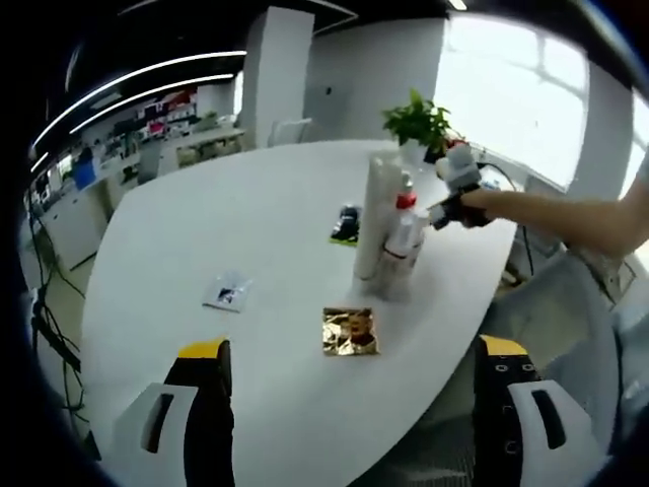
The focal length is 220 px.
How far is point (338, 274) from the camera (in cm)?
31.8
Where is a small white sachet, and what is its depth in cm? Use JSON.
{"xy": [227, 292], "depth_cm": 26.4}
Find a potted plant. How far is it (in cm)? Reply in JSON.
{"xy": [418, 122], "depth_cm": 84.3}
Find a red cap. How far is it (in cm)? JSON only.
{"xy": [406, 201], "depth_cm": 24.5}
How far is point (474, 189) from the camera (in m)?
0.306
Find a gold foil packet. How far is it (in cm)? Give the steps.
Pixel: (350, 331)
Opposite edges: (322, 331), (374, 331)
Size in pixels = 374 − 322 = 52 px
Physical size ≈ 6.1 cm
Distance = focal length × physical size ÷ size in pixels = 220 × 6.1 ÷ 52 = 25.8 cm
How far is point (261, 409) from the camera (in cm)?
15.4
